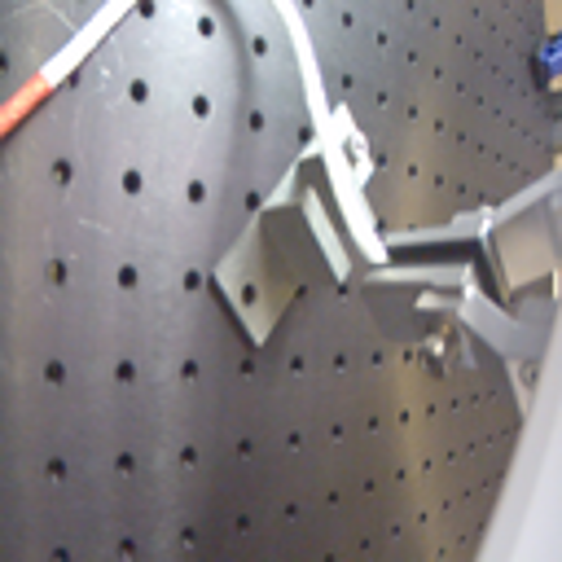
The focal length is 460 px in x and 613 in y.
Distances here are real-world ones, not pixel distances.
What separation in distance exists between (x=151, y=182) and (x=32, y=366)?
6.1 cm

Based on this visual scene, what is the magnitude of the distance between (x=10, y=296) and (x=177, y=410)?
6.6 cm

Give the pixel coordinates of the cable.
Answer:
(313, 76)

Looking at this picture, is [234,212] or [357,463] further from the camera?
[357,463]

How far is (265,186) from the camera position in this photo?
18.1cm

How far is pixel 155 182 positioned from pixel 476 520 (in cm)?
27.2

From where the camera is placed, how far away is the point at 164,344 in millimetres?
158

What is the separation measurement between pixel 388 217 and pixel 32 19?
0.171 metres

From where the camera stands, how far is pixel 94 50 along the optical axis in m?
0.139

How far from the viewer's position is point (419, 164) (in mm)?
239

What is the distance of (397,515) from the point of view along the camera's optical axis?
0.236 m

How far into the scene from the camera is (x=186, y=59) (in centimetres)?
15.9

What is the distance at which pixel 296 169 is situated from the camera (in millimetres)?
185

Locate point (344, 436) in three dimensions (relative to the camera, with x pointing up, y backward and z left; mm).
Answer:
(-53, -210, -28)

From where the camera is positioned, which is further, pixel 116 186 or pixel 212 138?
pixel 212 138

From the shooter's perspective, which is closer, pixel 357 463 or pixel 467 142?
pixel 357 463

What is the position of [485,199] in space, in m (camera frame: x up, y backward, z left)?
(0.042, -0.282, -0.131)

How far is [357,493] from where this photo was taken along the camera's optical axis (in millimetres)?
217
